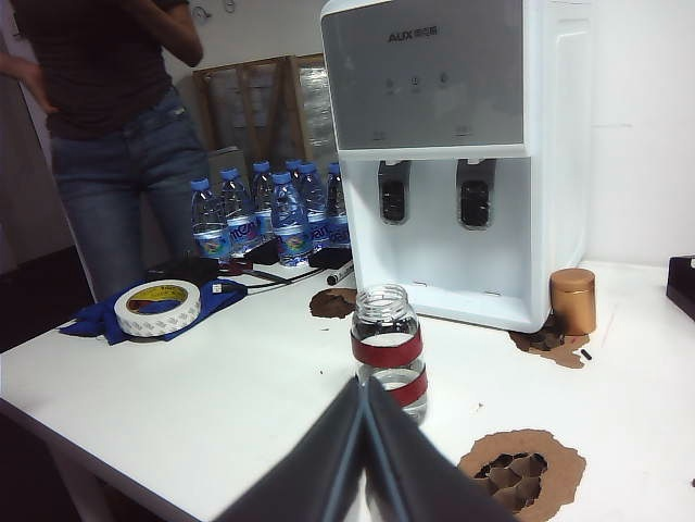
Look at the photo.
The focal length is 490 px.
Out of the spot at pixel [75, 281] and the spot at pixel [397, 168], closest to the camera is the spot at pixel [397, 168].
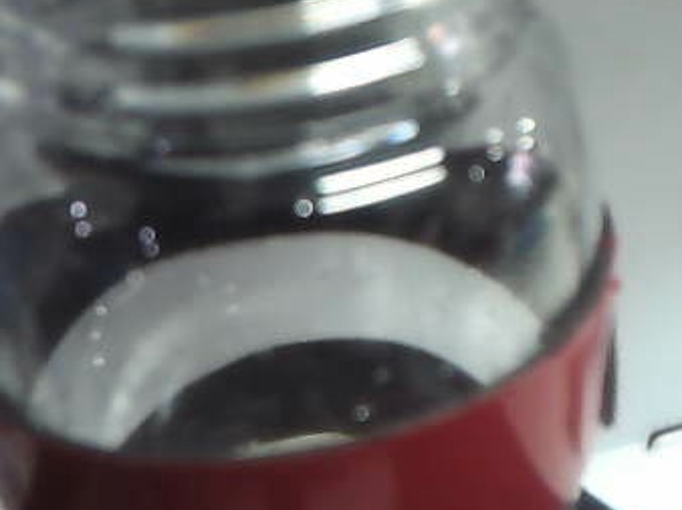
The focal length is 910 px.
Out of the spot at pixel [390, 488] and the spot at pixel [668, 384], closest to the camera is the spot at pixel [390, 488].
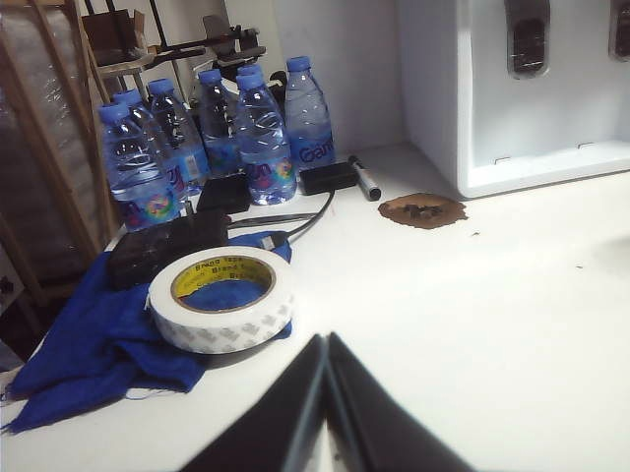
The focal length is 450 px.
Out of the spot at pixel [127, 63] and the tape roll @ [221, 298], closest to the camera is the tape roll @ [221, 298].
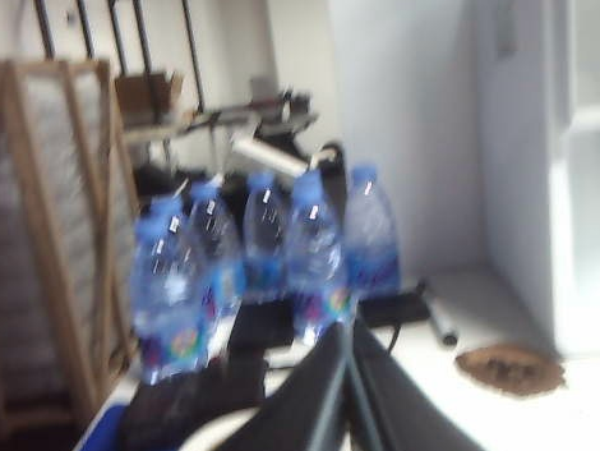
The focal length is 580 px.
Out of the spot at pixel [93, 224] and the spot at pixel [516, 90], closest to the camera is the spot at pixel [516, 90].
